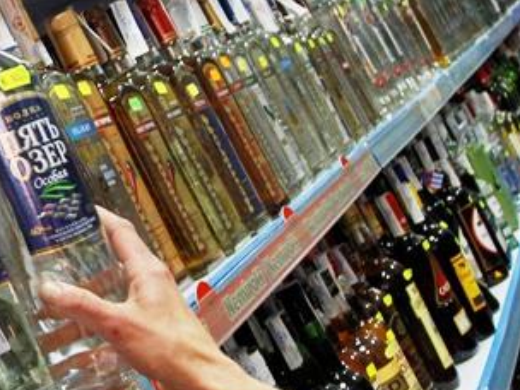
Q: Which is closer to the camera if you compare the bottle with gold foil seen at x=110, y=134 and pixel x=112, y=243?
A: Pixel x=112, y=243.
Q: Depth to pixel x=19, y=308, please. (Unit: feet)
A: 3.9 feet.
Q: distance camera pixel x=43, y=135
(Unit: feet)
A: 3.7 feet.
Q: distance camera pixel x=149, y=110
(Unit: feet)
A: 4.9 feet.
Q: What's the as-the-crow-flies distance from pixel x=149, y=110 to the bottle with gold foil seen at x=110, y=134 in feet?
A: 0.2 feet.
